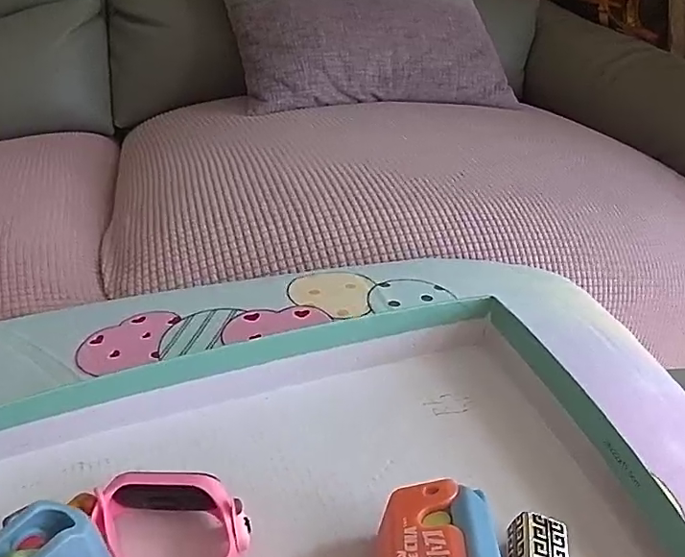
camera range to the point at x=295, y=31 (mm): 756
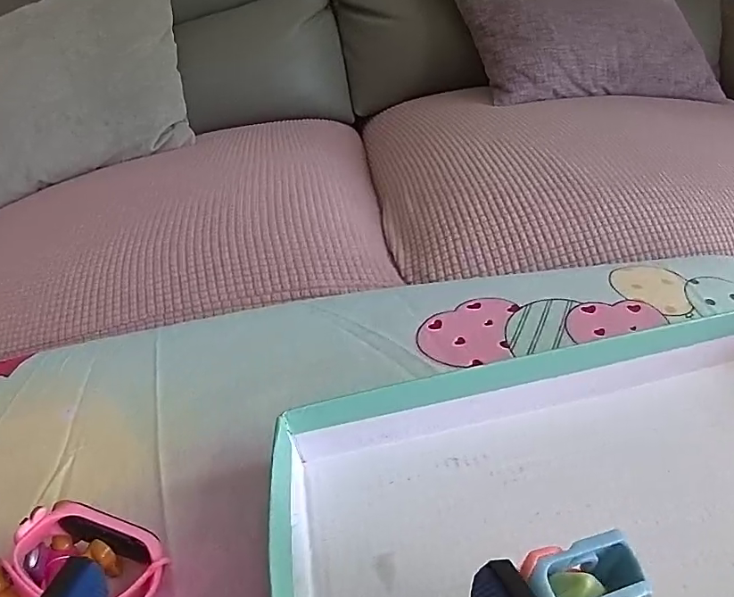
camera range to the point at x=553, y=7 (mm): 675
